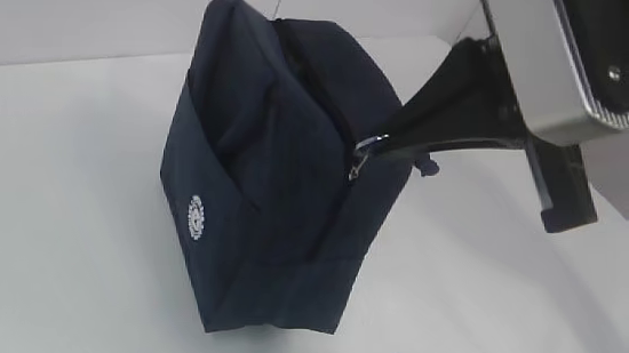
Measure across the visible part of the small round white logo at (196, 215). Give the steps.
Physical span: about 3.4 cm
Opposite edges: (196, 195), (196, 240)
Span in the image = 240 - 195 = 45 px
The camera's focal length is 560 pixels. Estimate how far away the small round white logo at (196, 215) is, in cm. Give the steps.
Depth = focal length * physical span / span in the image = 560 * 3.4 / 45 = 42.3 cm
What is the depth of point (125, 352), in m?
0.439
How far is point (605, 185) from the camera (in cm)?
84.2
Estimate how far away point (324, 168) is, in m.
0.328
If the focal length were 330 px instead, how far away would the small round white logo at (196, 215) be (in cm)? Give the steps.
Depth = focal length * physical span / span in the image = 330 * 3.4 / 45 = 24.9 cm
